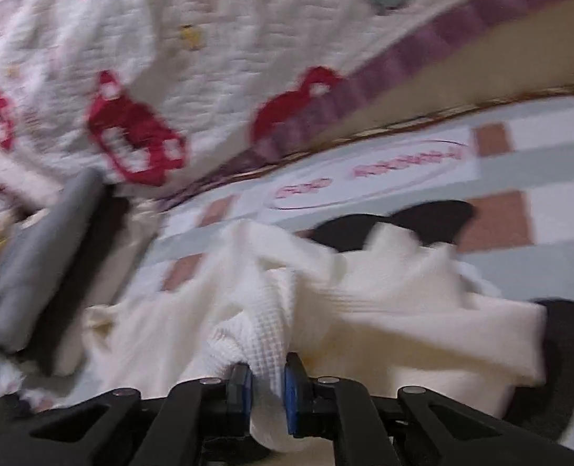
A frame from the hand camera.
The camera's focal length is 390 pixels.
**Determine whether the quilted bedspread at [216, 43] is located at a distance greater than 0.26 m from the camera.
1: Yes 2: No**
1: Yes

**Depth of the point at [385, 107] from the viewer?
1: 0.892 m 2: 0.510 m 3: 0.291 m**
2: 0.510 m

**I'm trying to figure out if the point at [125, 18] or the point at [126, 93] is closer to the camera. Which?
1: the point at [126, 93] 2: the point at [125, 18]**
2: the point at [125, 18]

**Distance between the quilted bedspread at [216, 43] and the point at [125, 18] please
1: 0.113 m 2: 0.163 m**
2: 0.163 m

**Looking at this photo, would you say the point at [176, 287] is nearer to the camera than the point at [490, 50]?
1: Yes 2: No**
2: No

